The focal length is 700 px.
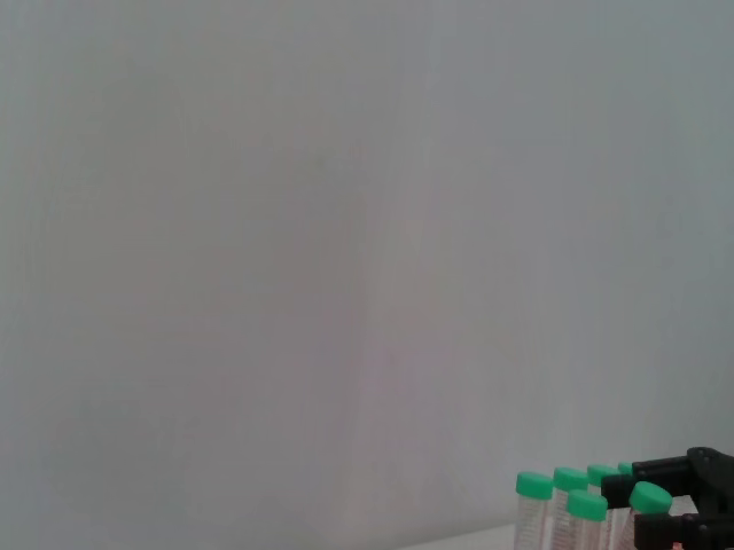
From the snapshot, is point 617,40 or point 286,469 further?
point 617,40

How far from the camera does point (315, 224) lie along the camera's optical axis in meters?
0.549

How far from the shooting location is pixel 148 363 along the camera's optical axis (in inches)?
18.95

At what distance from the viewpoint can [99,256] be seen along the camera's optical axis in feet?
1.497

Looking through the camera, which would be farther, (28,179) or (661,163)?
(661,163)

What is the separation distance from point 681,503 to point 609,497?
0.451 feet

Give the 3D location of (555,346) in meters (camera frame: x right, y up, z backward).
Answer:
(0.207, -0.073, -0.740)

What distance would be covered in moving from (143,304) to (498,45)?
0.397 metres

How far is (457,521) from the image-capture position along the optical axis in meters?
0.671

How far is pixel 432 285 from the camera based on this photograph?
62.7 cm

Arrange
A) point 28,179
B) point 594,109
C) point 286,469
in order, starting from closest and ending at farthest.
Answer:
point 28,179
point 286,469
point 594,109

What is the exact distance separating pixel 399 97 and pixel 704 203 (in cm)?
51.1

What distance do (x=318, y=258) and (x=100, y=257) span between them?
0.544ft

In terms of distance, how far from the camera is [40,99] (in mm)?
427

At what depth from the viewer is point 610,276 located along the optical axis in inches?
31.01

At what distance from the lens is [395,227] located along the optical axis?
1.954 ft

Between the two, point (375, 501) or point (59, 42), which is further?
point (375, 501)

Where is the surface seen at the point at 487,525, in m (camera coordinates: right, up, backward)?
(0.128, -0.246, -0.698)

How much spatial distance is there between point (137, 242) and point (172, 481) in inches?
6.77

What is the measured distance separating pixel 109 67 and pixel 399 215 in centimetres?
25.7

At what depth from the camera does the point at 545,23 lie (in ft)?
2.229

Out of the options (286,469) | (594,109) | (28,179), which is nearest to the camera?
(28,179)

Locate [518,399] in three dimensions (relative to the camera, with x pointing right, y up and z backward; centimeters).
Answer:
(16.2, -12.4, -71.2)
